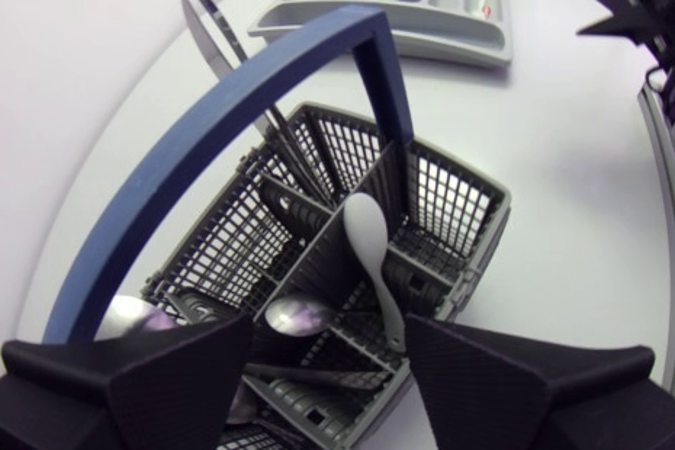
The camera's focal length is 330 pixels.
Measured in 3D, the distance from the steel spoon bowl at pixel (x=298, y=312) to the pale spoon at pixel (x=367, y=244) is 1.9 in.
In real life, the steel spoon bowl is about 1.4 in long.
